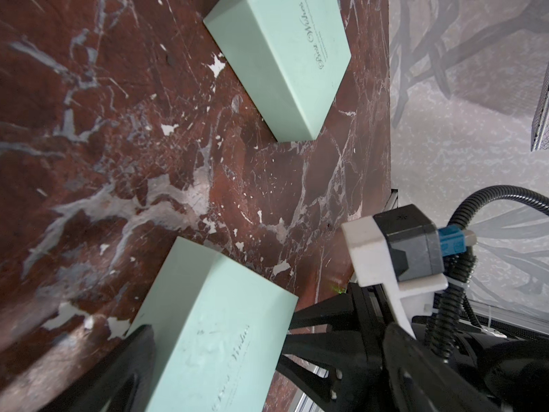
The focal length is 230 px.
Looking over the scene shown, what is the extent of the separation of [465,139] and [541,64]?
133mm

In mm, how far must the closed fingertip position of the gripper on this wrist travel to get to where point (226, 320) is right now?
30

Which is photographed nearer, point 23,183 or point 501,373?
point 23,183

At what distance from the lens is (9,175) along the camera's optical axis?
0.252 ft

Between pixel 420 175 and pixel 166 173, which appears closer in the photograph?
pixel 166 173

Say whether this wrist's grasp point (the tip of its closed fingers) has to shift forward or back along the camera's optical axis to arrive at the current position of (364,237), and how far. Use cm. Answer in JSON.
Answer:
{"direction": "forward", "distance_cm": 3.6}

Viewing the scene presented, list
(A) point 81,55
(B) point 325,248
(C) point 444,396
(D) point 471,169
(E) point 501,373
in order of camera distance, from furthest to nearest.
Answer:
(D) point 471,169, (B) point 325,248, (E) point 501,373, (A) point 81,55, (C) point 444,396

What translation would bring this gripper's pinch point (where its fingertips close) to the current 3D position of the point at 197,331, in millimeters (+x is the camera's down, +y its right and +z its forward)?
(2, -32, 7)

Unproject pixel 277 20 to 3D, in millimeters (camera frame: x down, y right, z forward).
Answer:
(-94, 2, 125)

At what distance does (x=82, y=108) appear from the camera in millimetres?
90

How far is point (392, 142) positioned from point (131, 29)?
557mm

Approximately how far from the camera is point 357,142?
13.29 inches

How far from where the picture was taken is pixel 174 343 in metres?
0.094

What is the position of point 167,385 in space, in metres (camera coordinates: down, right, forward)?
(0.068, -0.043, 0.093)

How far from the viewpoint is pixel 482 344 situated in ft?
0.536

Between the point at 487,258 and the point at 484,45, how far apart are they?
16.52 inches

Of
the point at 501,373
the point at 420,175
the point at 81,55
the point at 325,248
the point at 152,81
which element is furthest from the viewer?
the point at 420,175

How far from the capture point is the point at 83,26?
88mm

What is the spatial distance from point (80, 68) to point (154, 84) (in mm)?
29

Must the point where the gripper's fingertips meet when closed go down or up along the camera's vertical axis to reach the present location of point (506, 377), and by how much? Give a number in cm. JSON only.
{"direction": "down", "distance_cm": 4.7}

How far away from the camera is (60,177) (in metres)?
0.087

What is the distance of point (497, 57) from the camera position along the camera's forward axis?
38.9 centimetres

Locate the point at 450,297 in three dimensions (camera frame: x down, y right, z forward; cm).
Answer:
(4.9, 10.1, 13.6)

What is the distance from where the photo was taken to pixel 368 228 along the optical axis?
0.137 meters

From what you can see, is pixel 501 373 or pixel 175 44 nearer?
pixel 175 44

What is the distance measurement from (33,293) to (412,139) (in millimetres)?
608

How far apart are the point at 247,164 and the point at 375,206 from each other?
352mm
